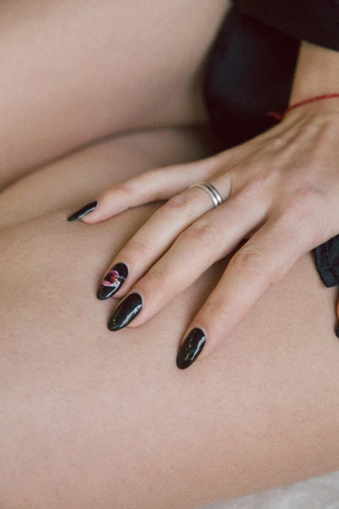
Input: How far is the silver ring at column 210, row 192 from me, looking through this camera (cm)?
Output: About 32.9 cm.
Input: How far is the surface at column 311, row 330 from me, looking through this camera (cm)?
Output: About 29.9 cm.
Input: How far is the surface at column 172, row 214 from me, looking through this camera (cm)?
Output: About 31.5 cm.
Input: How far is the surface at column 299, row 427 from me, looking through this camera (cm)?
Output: About 29.0 cm.
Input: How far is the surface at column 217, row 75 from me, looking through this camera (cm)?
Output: About 40.6 cm.
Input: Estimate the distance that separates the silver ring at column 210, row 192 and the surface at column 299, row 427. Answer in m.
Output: Roughly 0.115 m in a straight line.
